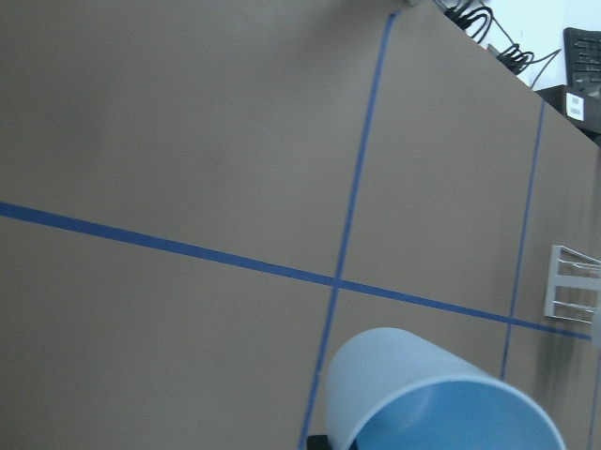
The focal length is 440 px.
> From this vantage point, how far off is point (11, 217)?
0.319 metres
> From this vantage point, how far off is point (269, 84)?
0.447 metres
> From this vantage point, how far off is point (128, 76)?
0.366 metres
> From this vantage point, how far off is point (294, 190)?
0.465 metres
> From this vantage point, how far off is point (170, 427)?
0.388 metres
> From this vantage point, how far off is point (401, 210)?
0.565 metres
